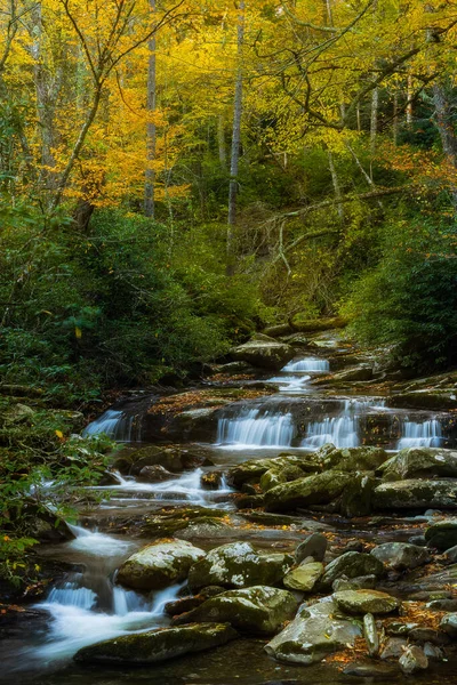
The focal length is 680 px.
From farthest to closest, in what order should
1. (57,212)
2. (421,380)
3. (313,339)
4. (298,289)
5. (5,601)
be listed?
(298,289) > (313,339) > (421,380) > (5,601) > (57,212)

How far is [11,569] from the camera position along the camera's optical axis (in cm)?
579

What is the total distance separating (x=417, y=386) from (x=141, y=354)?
593 cm

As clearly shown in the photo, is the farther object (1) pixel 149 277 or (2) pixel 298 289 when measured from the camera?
(2) pixel 298 289

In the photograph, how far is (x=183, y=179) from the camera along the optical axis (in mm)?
28531

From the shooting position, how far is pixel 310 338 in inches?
854

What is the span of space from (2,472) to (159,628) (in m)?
1.76

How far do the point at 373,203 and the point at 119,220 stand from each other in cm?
1160

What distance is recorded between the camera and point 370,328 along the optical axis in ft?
52.9

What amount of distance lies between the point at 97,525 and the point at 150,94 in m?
15.9

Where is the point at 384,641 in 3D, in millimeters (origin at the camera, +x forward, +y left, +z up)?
(4621, -1060, -2030)

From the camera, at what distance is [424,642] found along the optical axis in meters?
4.57

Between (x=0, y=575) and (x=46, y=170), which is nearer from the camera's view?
(x=0, y=575)

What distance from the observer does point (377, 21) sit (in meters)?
9.82

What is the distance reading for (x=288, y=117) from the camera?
15820mm

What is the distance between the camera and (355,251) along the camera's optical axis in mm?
24406

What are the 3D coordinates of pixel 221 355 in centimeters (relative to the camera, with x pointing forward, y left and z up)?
(1830, 20, -35)

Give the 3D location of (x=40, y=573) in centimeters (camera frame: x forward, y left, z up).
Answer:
(620, 171, -211)

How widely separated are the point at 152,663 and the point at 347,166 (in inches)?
934

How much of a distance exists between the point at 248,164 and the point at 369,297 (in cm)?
1348

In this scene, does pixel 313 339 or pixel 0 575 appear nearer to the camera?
pixel 0 575

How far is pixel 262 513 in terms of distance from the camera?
8016 mm

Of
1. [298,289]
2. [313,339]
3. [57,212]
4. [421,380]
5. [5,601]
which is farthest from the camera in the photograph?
[298,289]
